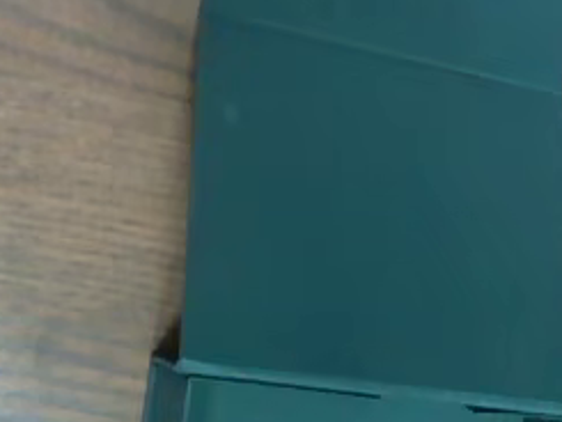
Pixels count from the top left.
camera to point (219, 260) longer than camera to point (384, 65)? Reply YES or NO.
=> NO.
camera to point (251, 329) longer than camera to point (184, 184)? Reply YES or NO.
=> NO.
does the camera sit more than 20 centimetres from point (258, 214)
Reply YES or NO.
=> YES.
depth of point (549, 333)
I need it in centimeters. Leave out the unit.
=> 32.0
